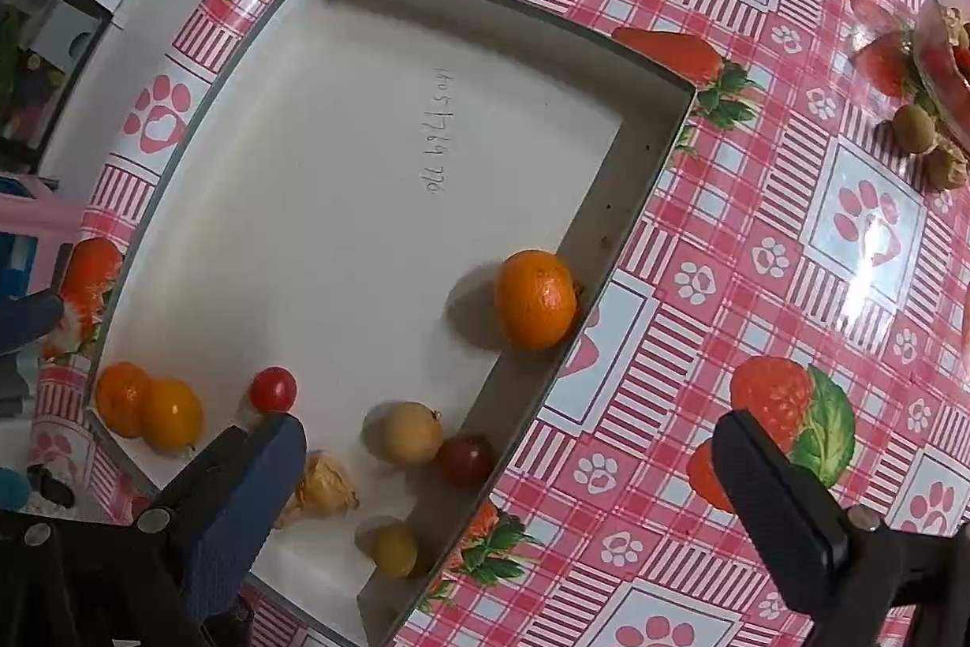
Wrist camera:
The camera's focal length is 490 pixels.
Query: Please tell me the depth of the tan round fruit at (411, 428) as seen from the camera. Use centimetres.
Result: 18.5 cm
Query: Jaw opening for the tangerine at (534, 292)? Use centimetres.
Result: 3.0 cm
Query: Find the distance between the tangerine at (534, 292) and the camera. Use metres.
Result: 0.176 m
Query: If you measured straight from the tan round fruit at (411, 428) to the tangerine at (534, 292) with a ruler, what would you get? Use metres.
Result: 0.074 m
